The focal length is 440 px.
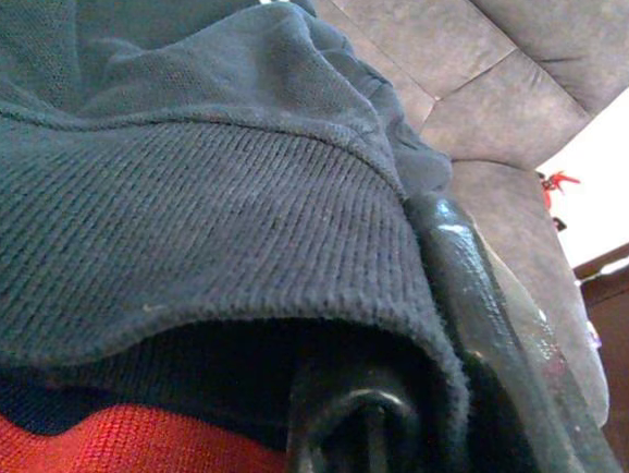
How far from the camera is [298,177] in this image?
0.221 feet

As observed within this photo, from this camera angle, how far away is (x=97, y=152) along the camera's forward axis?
0.068m

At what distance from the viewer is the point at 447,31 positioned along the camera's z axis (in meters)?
0.817

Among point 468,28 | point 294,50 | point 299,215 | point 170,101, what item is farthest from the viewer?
point 468,28

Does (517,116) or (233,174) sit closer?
(233,174)

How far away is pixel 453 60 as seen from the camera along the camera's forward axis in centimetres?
83.8

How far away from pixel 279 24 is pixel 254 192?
88 mm

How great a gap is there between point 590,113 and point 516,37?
24.8 cm

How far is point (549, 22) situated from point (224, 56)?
0.924m

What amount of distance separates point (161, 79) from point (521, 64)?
93.8 cm

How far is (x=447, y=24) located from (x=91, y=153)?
88.7 cm

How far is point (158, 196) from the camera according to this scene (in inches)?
2.51

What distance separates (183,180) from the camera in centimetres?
6.6

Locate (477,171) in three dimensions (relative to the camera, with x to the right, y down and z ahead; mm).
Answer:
(338, -135, 906)

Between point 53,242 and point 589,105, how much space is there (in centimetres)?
108.5

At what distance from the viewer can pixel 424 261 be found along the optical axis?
0.064m

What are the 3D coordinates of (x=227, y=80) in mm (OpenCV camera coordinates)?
(-21, -38, 106)

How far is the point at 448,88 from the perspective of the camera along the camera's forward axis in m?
0.859

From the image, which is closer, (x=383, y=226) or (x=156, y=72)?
(x=383, y=226)

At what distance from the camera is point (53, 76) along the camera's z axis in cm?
10.5

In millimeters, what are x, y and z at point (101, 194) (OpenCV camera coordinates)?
(-30, -6, 63)

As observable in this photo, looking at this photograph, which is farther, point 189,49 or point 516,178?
point 516,178

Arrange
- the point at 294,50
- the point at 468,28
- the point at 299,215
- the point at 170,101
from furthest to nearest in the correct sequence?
1. the point at 468,28
2. the point at 294,50
3. the point at 170,101
4. the point at 299,215
